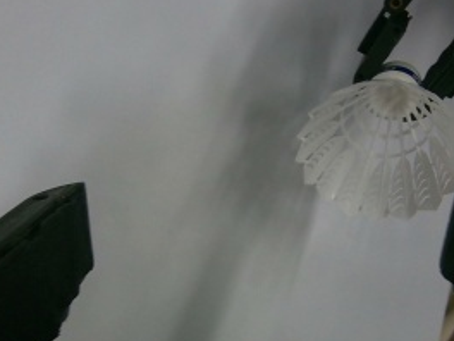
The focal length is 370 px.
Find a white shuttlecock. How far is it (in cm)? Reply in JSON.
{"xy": [386, 155], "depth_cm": 16.9}
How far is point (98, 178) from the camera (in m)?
0.216
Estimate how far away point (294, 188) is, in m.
0.227
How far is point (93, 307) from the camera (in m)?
0.197
